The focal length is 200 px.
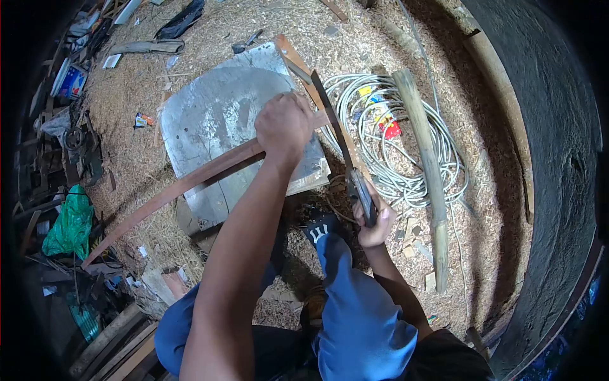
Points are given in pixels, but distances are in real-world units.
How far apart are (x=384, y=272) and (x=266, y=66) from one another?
47.7cm

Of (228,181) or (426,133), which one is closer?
(228,181)

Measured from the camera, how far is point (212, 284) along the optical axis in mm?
164

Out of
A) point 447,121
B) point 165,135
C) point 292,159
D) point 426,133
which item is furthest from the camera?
point 447,121

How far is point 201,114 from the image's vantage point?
0.330m

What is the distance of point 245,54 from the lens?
1.006 ft

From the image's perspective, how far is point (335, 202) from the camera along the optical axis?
0.546m

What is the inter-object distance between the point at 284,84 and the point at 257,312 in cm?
85.3

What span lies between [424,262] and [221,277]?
2.262 feet

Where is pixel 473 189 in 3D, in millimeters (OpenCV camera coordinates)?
(534, -23, 485)

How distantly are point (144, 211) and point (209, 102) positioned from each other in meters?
0.312

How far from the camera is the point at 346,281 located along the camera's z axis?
296 millimetres

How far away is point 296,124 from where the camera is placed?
28.7 centimetres

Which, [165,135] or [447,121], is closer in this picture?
[165,135]

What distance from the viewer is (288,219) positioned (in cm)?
59.8

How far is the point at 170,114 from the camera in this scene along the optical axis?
1.062 ft

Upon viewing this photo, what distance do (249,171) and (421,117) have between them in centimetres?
41.4

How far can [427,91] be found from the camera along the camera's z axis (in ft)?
1.515

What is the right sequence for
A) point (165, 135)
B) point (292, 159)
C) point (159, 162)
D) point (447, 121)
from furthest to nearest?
point (159, 162), point (447, 121), point (165, 135), point (292, 159)

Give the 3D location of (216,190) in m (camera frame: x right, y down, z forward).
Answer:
(-0.197, -0.012, 0.368)

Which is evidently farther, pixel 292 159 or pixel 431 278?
pixel 431 278

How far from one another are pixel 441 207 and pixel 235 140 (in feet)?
1.814

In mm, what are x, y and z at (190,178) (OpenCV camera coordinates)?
(-244, -35, 339)
